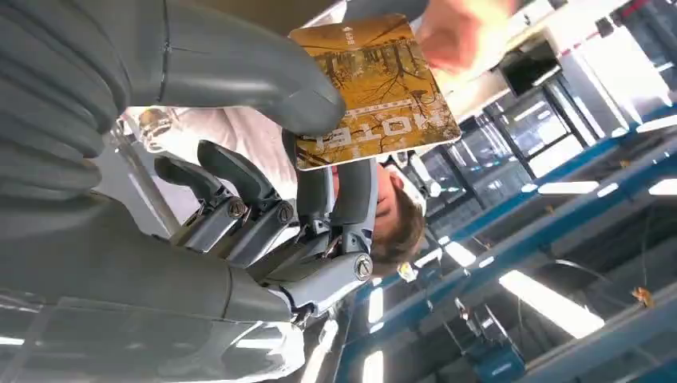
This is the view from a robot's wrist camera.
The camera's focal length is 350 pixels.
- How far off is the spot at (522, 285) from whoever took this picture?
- 122.1in
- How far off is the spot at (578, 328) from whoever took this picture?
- 85.8in
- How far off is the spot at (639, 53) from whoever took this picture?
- 159.4in
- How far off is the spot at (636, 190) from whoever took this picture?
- 136.7in
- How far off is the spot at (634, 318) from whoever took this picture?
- 76.8in
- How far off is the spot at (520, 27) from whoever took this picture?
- 92.7in
